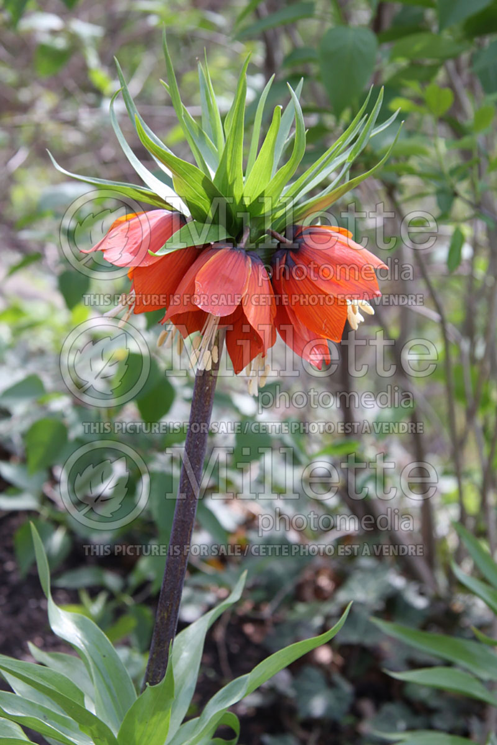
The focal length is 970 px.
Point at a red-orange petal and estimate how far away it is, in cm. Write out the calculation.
Pixel: (138, 238)
Endpoints: (83, 252), (182, 215)
Apparent span = sqrt((182 - 83)**2 + (252 - 215)**2) = 106 px
Physical span ~ 5.4 cm
Distance from the camera = focal length * physical span / apparent span = 970 * 5.4 / 106 = 49.4 cm
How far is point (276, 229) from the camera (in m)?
0.497
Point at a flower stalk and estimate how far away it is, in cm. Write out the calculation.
Pixel: (182, 520)
Endpoints: (153, 684), (221, 332)
Apparent span = sqrt((221 - 153)**2 + (684 - 332)**2) = 359 px
Physical span ~ 18.6 cm
Distance from the camera = focal length * physical span / apparent span = 970 * 18.6 / 359 = 50.3 cm
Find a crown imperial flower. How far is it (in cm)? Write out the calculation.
Pixel: (243, 231)
Endpoints: (165, 43), (317, 365)
Apparent span = sqrt((317 - 165)**2 + (365 - 43)**2) = 356 px
Physical span ~ 18.0 cm
Distance from the camera = focal length * physical span / apparent span = 970 * 18.0 / 356 = 49.0 cm
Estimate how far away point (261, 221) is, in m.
0.493
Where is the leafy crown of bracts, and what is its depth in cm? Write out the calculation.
Pixel: (225, 172)
Endpoints: (55, 166), (383, 163)
Apparent span = sqrt((383 - 55)**2 + (166 - 163)**2) = 328 px
Physical span ~ 16.4 cm
Distance from the camera = focal length * physical span / apparent span = 970 * 16.4 / 328 = 48.5 cm
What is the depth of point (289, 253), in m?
0.494
